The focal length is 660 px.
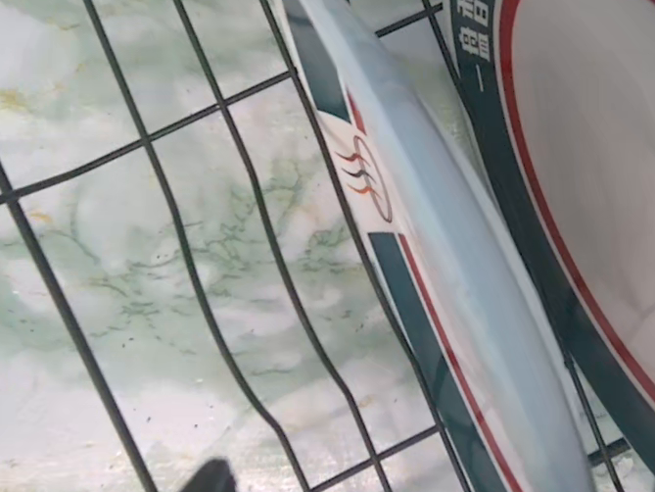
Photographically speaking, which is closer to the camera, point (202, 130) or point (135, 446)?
point (202, 130)

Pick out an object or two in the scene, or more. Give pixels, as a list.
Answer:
- frontmost large plate (468, 281)

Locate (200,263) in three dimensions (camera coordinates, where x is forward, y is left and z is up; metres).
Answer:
(0.267, 0.046, -0.004)

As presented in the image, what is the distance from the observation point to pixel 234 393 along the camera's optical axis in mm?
278

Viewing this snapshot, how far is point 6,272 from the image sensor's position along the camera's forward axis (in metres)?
0.270

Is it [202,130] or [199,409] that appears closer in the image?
[202,130]

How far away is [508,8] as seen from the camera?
0.161 meters

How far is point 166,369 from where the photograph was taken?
27.6 cm

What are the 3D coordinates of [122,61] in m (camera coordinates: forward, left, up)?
(0.252, 0.074, 0.066)

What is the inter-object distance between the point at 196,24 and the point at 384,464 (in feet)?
0.584

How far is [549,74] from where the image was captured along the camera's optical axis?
16.2cm

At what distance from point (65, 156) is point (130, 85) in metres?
0.034

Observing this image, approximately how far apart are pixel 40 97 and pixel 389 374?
0.543ft

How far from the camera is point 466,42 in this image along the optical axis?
0.632ft

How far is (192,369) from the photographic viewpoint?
276mm

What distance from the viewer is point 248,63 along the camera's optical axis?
0.819 ft

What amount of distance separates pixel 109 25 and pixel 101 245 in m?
0.077
